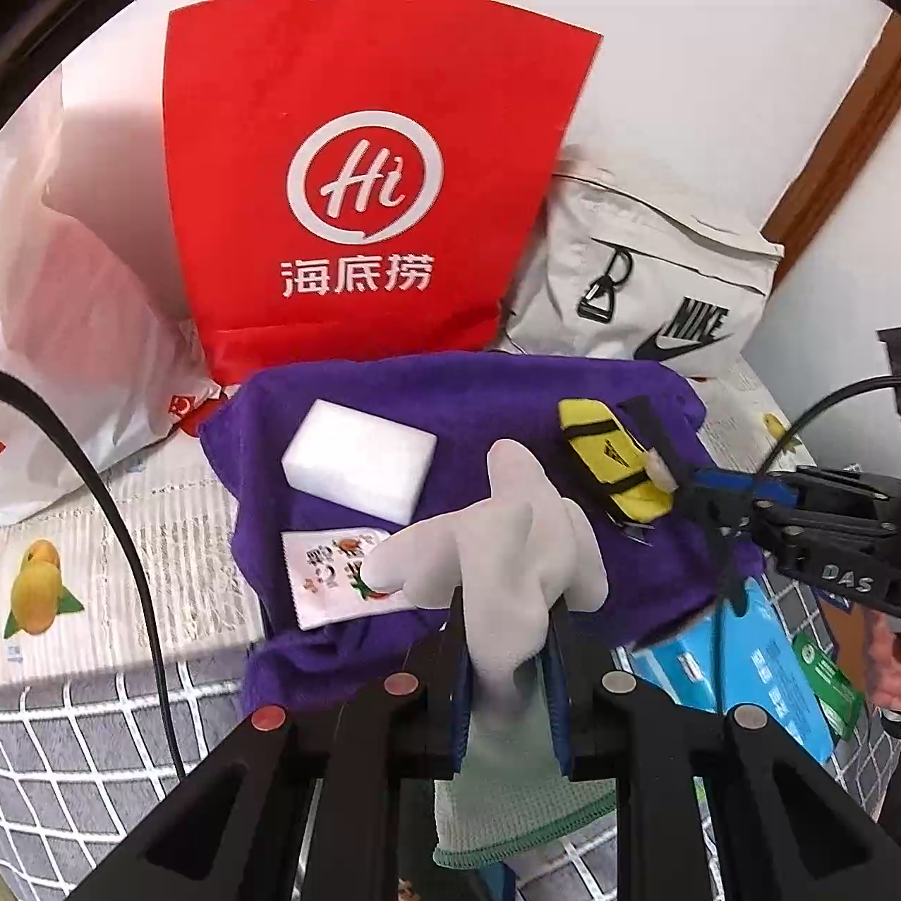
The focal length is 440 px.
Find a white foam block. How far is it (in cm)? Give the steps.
Location: (366, 463)
Edge pixels: (341, 505), (371, 415)
Apparent size = √((371 − 341)² + (505 − 415)²) = 95 px
Physical size ≈ 5.5 cm
Depth = focal length × physical size / apparent size = 440 × 5.5 / 95 = 25.5 cm
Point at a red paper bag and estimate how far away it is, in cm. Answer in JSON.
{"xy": [358, 157], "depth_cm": 16.6}
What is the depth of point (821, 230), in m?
0.44
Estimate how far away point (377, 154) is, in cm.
16.8
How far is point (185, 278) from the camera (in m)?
0.18
